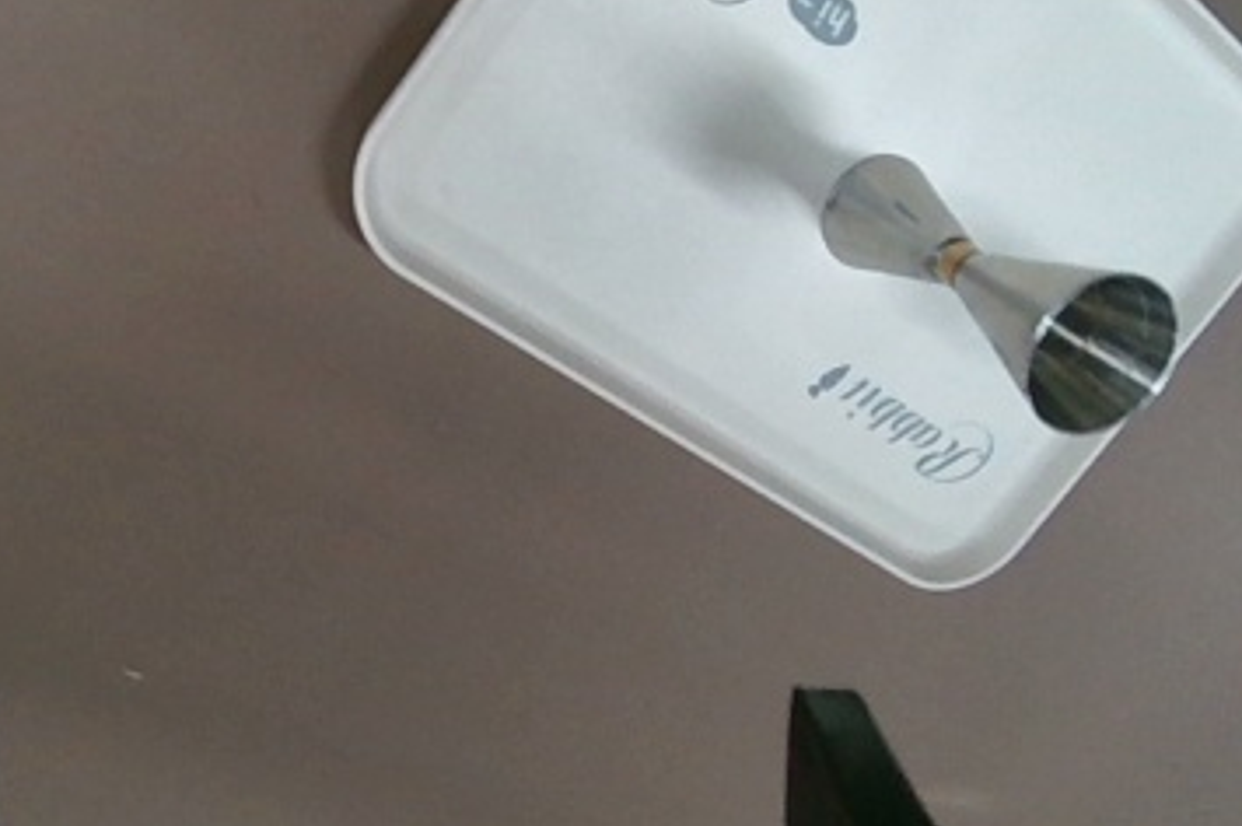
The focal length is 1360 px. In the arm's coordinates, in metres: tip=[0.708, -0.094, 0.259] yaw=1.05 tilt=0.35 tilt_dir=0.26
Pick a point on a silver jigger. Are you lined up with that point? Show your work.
Silver jigger: pixel (1086, 337)
Spot straight below the gripper: (218, 193)
Offset right in the image ≈ 0.214 m
Offset up in the image ≈ -0.027 m
Image right, in the arm's axes = (cos(yaw), sin(yaw)) = (cos(1.05), sin(1.05)) = (0.498, 0.867)
Image up, in the arm's axes = (-sin(yaw), cos(yaw)) = (-0.867, 0.498)
Move = offset right × image right + offset up × image up = 0.214 × (0.498, 0.867) + (-0.027) × (-0.867, 0.498) = (0.130, 0.172) m
New position = tip + move = (0.708, -0.094) + (0.130, 0.172) = (0.838, 0.078) m
Distance to move = √(0.130² + 0.172²) = 0.216 m
Lined up (within 0.02 m)? 0.216 ≥ 0.02, so no
